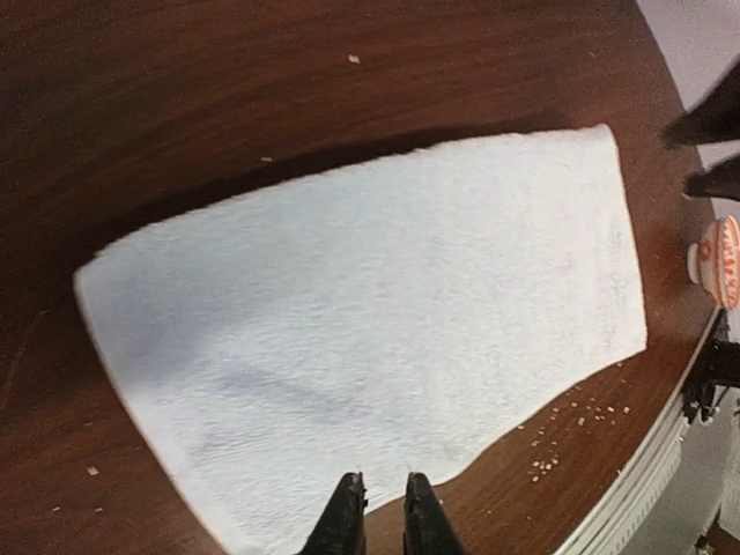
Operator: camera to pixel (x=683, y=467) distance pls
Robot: I'd say 15.6 inches.
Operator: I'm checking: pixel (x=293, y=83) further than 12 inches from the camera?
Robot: No
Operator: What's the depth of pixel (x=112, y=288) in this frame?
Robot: Depth: 5.5 inches.
